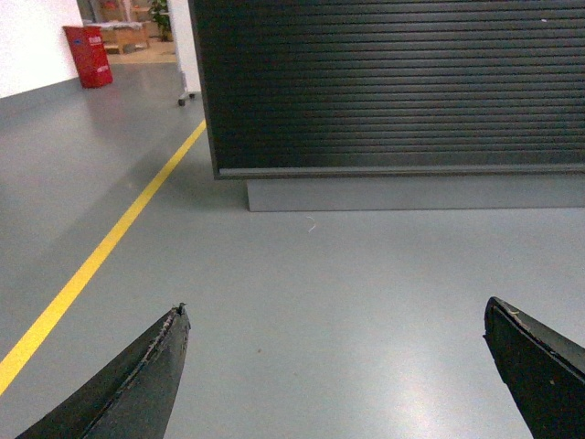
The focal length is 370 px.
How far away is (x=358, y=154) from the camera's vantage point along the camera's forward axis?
1197 millimetres

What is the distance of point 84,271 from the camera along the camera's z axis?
1.05 m

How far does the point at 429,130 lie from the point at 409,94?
134 millimetres

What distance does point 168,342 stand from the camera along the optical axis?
87mm

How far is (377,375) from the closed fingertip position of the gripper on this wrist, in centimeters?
71.3

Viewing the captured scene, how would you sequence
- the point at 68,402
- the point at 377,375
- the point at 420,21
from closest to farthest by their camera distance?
1. the point at 68,402
2. the point at 377,375
3. the point at 420,21

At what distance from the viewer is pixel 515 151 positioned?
1.19 m

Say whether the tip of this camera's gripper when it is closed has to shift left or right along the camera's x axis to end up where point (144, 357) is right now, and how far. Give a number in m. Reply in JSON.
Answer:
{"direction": "left", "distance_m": 0.042}

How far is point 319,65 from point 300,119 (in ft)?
0.55

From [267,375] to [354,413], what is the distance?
18.6cm

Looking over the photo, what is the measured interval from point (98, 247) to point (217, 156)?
465 mm

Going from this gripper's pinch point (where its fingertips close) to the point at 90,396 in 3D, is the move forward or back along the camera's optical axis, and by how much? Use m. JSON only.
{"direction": "back", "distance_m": 0.031}

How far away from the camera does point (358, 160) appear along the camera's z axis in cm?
120.9

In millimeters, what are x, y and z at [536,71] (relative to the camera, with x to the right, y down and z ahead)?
(693, -459, 1077)

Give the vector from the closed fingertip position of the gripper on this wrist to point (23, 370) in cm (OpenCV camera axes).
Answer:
(-59.4, 28.0, 68.0)

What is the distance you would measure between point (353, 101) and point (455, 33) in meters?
0.33

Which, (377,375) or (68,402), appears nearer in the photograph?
(68,402)

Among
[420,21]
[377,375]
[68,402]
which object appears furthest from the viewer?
[420,21]

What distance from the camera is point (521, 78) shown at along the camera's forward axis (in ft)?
3.56

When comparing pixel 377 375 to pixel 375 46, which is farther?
pixel 375 46

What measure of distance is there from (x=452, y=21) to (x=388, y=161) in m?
0.42

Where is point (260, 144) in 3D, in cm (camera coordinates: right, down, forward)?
(-12.8, -26.7, 119.0)

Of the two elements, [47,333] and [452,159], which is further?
[452,159]

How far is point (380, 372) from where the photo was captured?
0.75 meters

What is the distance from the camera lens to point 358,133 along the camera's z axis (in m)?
1.16

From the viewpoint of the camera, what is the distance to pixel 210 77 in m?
1.09

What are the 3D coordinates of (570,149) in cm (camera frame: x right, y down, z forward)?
(87.4, -25.4, 118.4)
